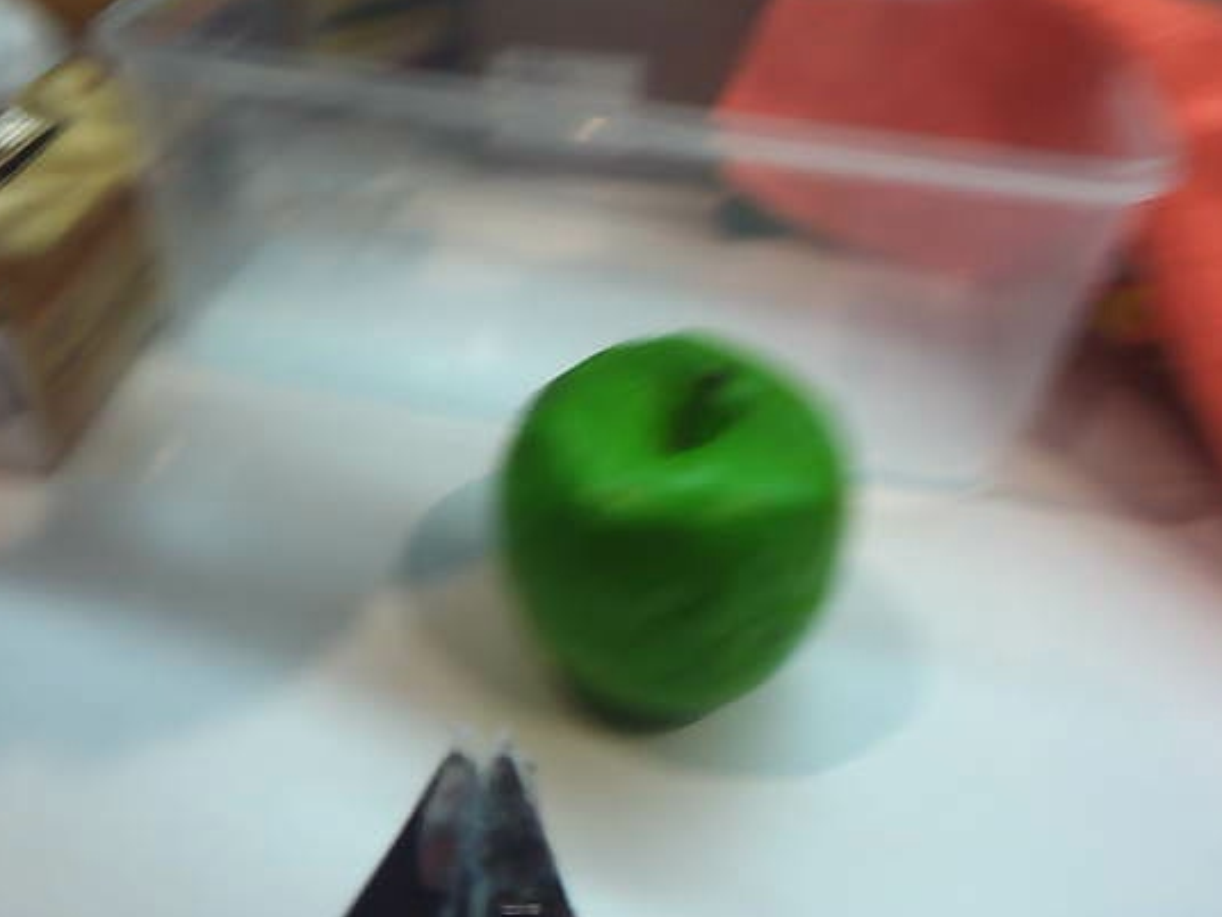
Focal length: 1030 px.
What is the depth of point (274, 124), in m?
0.292
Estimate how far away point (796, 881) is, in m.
0.212
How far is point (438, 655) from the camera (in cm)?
25.2
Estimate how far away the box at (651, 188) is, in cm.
27.8
